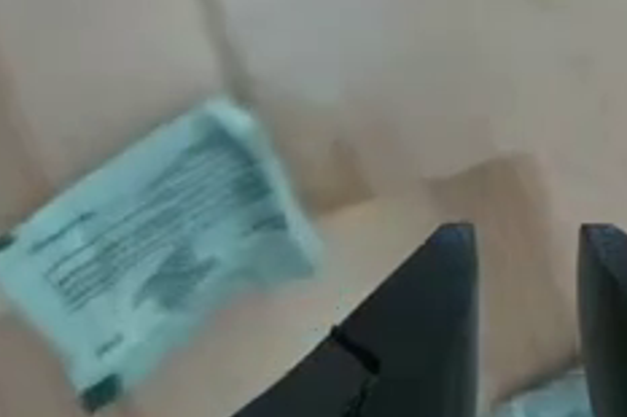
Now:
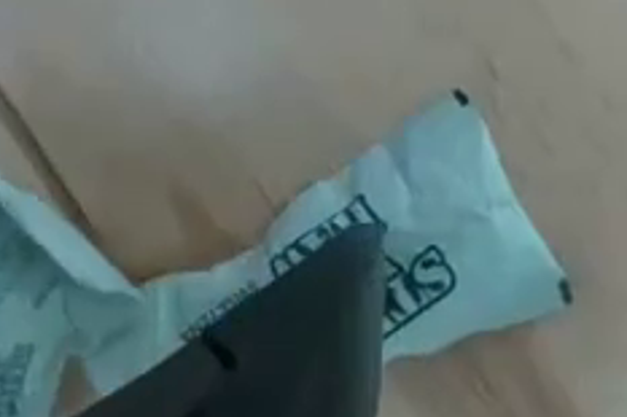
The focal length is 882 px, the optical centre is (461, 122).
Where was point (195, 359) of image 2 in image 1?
on the gripper
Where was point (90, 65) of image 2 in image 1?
[300, 31]
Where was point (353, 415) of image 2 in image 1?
on the gripper
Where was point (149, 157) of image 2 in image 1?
[327, 112]
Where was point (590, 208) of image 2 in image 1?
out of view
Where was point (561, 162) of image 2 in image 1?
out of view
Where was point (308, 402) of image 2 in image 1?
on the gripper
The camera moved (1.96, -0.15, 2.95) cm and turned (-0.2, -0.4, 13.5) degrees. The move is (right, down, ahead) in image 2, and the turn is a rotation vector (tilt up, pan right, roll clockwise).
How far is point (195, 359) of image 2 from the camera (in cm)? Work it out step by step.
Same point in image 1: it moves with the camera, so can't triangulate
Estimated depth ≈ 7.1 cm
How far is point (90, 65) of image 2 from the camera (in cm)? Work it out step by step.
Same point in image 1: (300, 31)
Lens distortion: small
Without the rotation = (300, 31) rotated by (0.2, 0.4, -13.5) degrees = (289, 67)
Shift in x = 289 − 90 = 199 px
Pixels from centre = 289 − 461 = -172 px
Depth = (focal length × move right − pixels from centre × move ahead) / shift = (882 × 1.96 − (-172) × 2.95) / 199 = (1728.72 − (-507.4)) / 199 = 2236.12 / 199 = 11.2 cm
